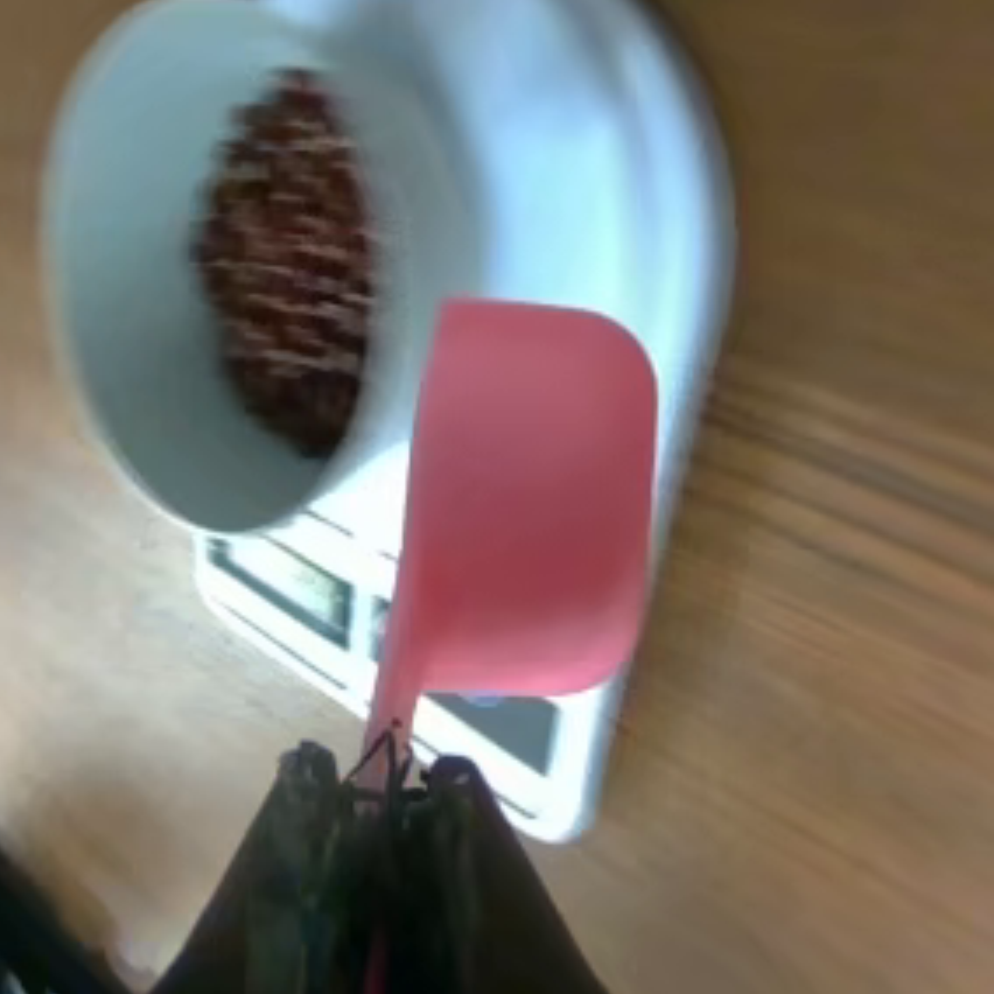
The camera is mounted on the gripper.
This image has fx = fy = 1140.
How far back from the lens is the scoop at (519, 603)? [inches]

Roughly 4.5 in

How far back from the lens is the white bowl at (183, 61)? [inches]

Roughly 10.7 in

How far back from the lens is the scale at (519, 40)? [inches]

Roughly 9.5 in

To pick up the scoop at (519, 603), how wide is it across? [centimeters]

Roughly 2.5 cm

